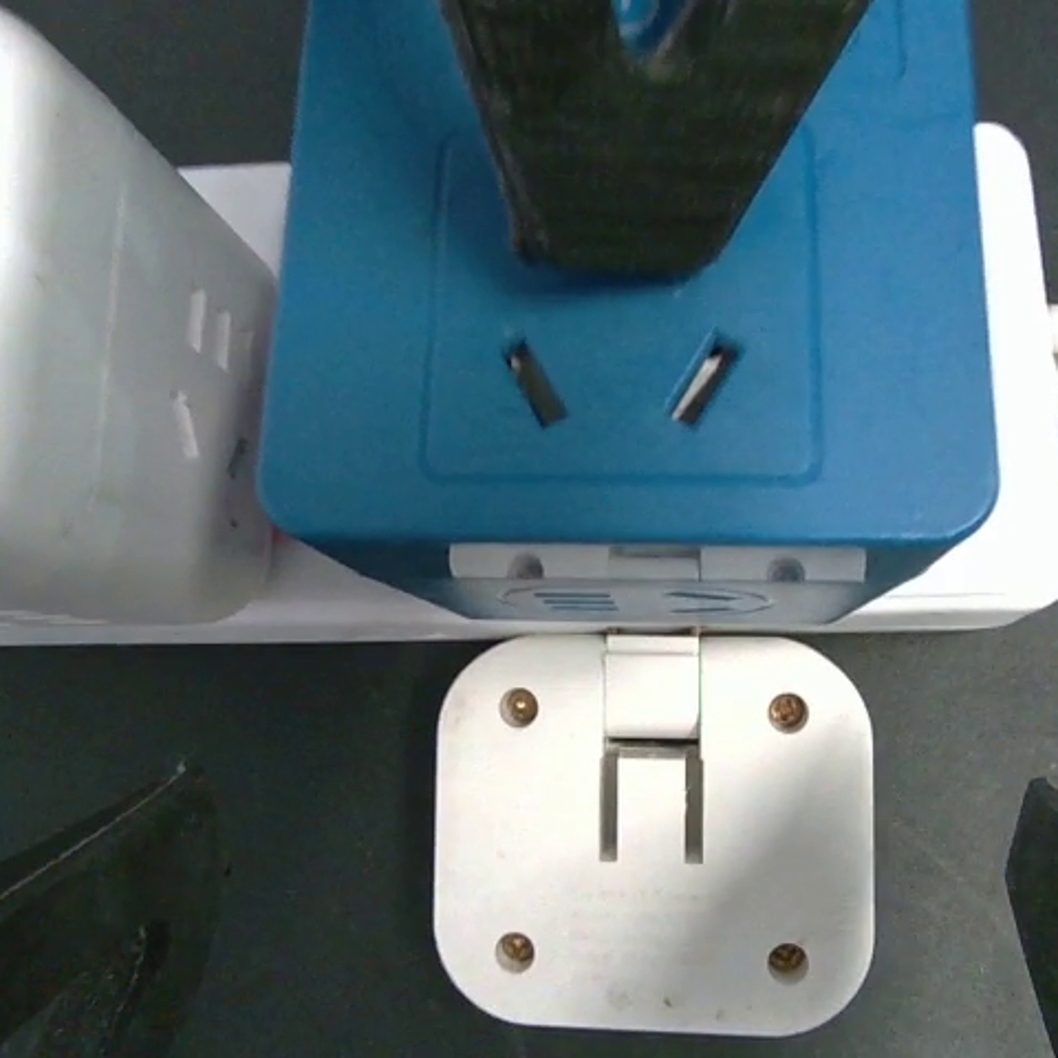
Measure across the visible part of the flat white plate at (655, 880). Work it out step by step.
Physical size ~ 6.5 cm
Opposite edges: (435, 835), (871, 835)
Size in the image = 871 - 435 = 436 px
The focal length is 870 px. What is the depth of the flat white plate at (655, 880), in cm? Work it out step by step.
Depth = focal length * physical size / size in the image = 870 * 6.5 / 436 = 13.0 cm
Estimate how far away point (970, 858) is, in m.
0.141
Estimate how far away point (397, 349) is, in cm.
7.1
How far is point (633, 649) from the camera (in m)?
0.132
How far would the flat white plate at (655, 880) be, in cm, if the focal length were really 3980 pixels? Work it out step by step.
Depth = focal length * physical size / size in the image = 3980 * 6.5 / 436 = 59.3 cm
